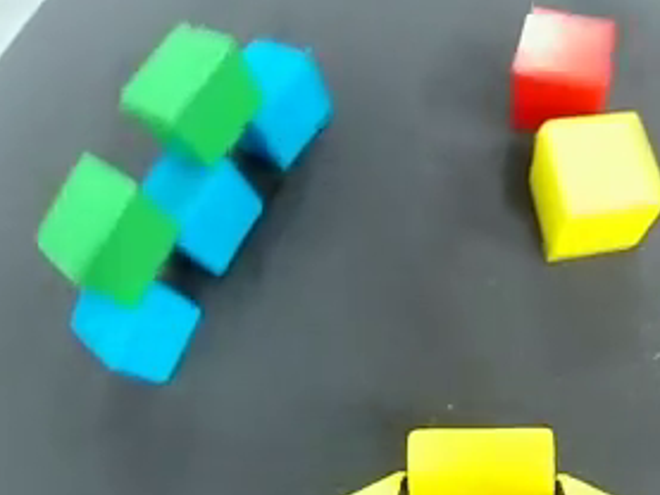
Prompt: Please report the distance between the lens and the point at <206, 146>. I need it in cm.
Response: 15.1 centimetres

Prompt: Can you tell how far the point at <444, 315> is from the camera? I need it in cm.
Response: 15.1 centimetres

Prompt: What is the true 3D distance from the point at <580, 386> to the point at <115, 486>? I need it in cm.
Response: 17.3 centimetres

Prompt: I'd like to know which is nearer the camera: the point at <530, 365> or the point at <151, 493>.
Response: the point at <530, 365>

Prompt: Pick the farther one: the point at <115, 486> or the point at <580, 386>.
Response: the point at <115, 486>

